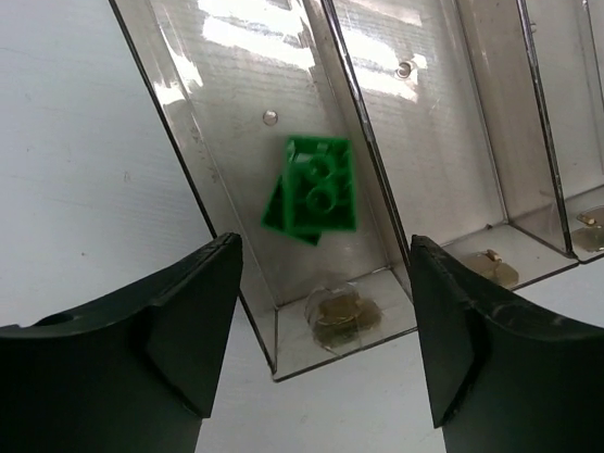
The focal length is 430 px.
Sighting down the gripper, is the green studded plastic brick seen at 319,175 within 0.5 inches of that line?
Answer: nope
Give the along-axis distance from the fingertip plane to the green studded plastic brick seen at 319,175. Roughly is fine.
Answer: 0.06 meters or so.
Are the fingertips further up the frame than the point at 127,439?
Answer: Yep.
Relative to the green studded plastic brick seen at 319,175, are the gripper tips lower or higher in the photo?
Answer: In the photo, the gripper tips appear lower than the green studded plastic brick seen at 319,175.
